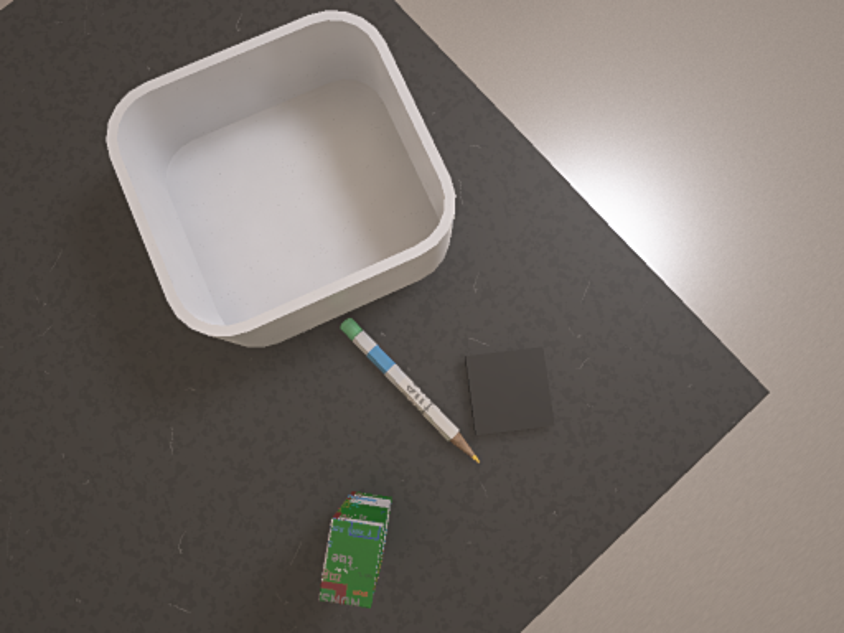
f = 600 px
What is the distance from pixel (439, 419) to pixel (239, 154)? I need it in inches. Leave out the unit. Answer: 8.8
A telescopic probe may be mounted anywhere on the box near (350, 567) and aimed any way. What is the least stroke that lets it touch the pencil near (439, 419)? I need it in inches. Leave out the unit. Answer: 2.0
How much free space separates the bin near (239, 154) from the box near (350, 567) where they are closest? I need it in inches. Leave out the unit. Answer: 4.2
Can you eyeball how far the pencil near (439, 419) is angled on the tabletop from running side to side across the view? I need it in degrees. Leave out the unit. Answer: 46
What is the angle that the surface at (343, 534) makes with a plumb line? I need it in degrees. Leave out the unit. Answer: 90
